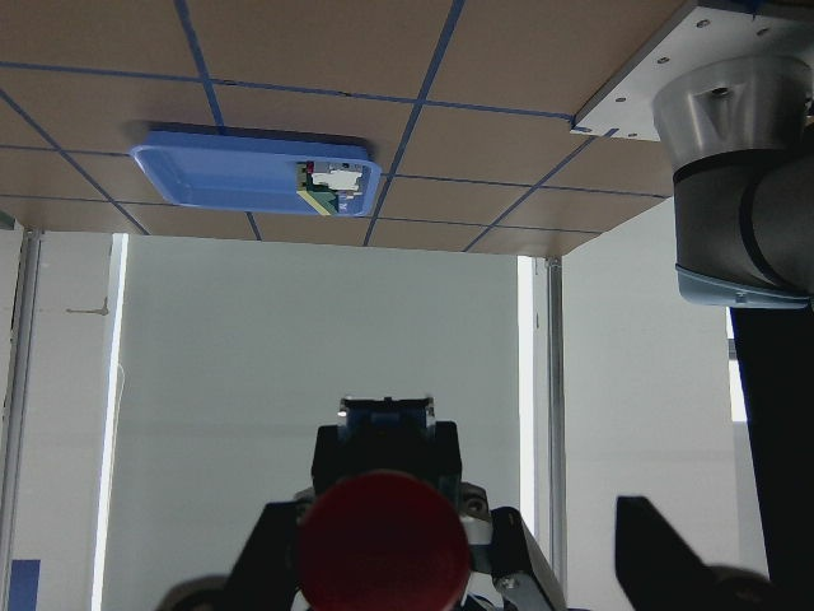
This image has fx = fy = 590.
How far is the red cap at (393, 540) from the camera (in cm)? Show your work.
True span ≈ 3.9 cm
Opposite edges: (298, 540), (466, 540)
Span in pixels = 466 - 298 = 168 px
Distance = focal length · true span / span in pixels = 590 · 3.9 / 168 = 13.7 cm
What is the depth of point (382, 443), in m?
0.186
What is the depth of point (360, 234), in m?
1.277
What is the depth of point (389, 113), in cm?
71.8
